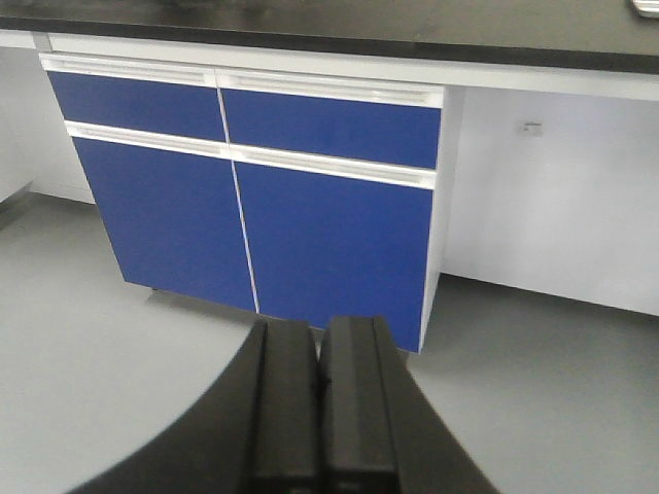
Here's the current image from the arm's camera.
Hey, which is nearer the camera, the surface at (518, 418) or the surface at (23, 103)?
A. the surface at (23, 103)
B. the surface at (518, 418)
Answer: B.
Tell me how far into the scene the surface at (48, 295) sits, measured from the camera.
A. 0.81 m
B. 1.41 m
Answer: B.
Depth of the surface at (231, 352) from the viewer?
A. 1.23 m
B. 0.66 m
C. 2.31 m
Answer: A.
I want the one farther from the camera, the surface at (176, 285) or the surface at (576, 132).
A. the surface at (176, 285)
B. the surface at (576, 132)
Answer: A.
